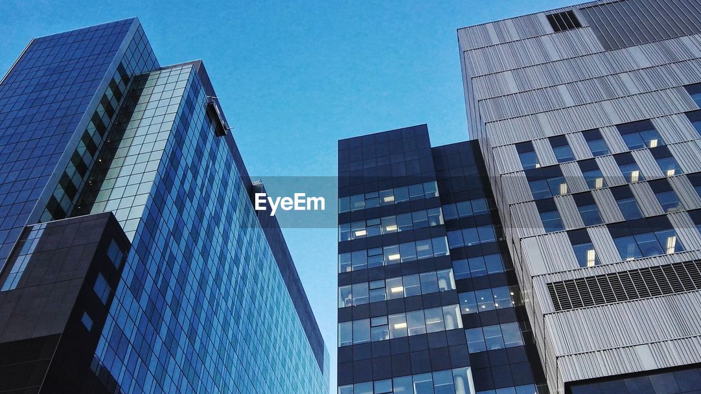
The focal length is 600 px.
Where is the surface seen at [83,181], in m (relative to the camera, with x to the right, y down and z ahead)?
(-32.29, -1.91, 73.02)

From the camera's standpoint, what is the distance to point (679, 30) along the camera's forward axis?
236 ft

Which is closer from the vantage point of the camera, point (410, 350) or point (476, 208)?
point (410, 350)

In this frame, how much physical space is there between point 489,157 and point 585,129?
10751mm

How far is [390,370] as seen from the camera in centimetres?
5082

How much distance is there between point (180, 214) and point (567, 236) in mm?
49557

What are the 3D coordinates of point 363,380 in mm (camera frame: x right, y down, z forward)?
(1151, 15635, 50797)

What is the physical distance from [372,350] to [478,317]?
10.7 metres

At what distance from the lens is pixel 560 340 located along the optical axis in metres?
42.5

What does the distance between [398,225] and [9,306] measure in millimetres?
37891

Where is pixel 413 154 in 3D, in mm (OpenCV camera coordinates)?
(7755, -5237, 73649)

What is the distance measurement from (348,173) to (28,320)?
123ft

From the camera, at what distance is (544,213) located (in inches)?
2085

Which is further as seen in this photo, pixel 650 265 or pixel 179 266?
pixel 179 266

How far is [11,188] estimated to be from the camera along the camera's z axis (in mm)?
67002

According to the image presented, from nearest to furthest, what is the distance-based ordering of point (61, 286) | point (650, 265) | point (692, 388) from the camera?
point (692, 388), point (650, 265), point (61, 286)

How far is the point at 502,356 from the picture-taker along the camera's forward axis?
52085 mm

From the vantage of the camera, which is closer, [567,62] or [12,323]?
[12,323]

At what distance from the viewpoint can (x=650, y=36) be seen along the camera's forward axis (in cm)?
7198

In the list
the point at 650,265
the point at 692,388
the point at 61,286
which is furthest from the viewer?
the point at 61,286

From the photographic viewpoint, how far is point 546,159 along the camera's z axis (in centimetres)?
5839

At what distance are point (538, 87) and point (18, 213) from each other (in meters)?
58.6

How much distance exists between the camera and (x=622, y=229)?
49078 mm
